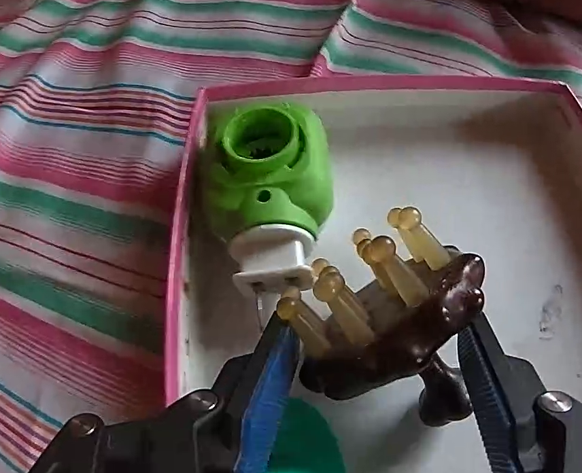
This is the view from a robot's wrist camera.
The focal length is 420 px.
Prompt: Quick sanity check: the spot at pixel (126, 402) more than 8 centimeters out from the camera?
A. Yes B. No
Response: A

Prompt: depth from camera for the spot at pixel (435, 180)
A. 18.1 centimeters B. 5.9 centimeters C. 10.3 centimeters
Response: A

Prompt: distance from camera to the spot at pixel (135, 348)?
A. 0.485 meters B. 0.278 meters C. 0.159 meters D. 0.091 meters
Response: C

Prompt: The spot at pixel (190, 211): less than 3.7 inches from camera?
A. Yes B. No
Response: B

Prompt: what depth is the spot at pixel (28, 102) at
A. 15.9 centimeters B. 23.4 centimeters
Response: B

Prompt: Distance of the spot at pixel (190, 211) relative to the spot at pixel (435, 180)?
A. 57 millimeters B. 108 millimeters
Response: B

